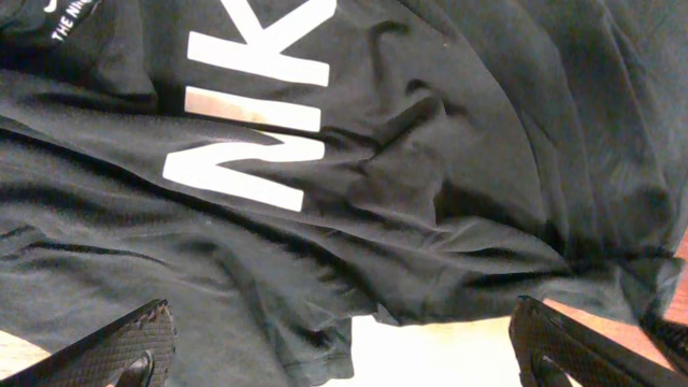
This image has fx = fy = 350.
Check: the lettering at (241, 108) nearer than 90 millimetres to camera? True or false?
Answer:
False.
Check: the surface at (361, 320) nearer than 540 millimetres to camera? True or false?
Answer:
True.
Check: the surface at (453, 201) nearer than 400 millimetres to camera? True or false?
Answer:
True.
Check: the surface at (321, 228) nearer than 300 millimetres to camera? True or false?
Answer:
True.
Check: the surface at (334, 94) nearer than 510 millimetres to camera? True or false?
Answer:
True.
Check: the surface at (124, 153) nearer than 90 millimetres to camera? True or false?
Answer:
False.
